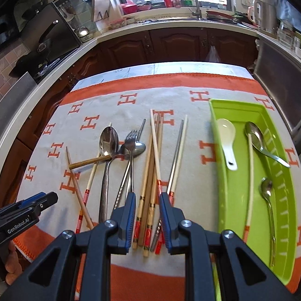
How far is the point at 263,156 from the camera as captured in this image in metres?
0.188

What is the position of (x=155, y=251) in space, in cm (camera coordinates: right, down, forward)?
(0.8, 13.2, 15.2)

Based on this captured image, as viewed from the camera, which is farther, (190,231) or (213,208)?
(213,208)

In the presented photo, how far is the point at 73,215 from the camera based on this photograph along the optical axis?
0.199 m

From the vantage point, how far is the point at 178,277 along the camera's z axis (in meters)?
0.126

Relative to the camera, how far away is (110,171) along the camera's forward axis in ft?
0.762

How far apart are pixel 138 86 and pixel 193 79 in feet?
0.494

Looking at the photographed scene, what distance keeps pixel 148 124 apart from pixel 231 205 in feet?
0.668

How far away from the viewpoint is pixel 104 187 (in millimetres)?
217

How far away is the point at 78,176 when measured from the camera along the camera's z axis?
0.789ft

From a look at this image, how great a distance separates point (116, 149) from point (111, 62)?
914mm

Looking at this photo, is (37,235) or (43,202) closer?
(43,202)

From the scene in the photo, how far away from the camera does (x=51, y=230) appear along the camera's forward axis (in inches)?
7.39

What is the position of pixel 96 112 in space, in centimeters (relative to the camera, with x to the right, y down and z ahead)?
(-13.7, -9.7, 33.1)

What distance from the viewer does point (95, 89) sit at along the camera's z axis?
1.330 feet

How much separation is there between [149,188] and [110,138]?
0.112m

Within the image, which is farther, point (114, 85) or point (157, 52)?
point (157, 52)
